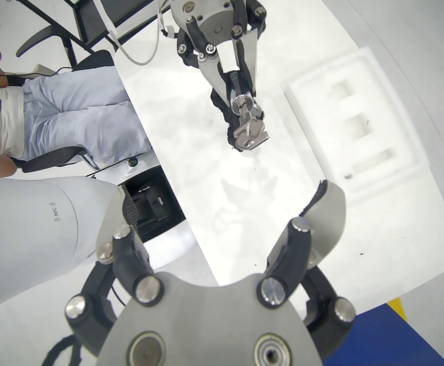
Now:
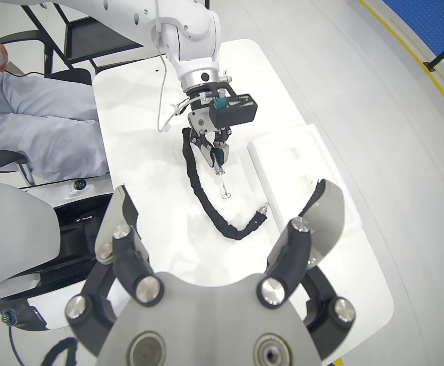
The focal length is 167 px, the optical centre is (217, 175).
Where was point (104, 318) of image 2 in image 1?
on the gripper
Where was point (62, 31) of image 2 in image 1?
[71, 16]
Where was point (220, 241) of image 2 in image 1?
[265, 197]
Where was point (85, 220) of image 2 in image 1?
[145, 190]
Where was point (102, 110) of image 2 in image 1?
[131, 88]
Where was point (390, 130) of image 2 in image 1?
out of view
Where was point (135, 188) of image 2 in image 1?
[178, 158]
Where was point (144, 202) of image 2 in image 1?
[188, 170]
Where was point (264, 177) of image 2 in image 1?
[307, 125]
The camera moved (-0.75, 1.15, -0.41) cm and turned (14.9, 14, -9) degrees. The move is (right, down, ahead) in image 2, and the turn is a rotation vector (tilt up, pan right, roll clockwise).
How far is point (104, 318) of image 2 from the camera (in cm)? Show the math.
Match in image 1: it moves with the camera, so can't triangulate
Depth ≈ 6.2 cm
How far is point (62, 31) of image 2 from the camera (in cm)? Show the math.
Match in image 1: (71, 16)
Lens distortion: too large to triangulate
Depth ≈ 136.8 cm
